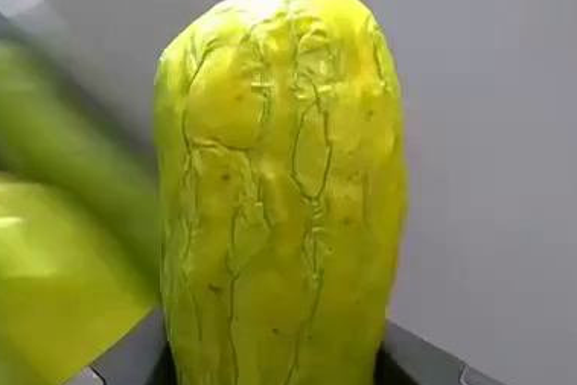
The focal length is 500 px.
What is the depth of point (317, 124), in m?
0.067
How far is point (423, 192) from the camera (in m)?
0.240
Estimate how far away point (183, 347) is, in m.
0.077
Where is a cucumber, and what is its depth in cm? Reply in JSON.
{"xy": [279, 110], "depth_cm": 6.7}
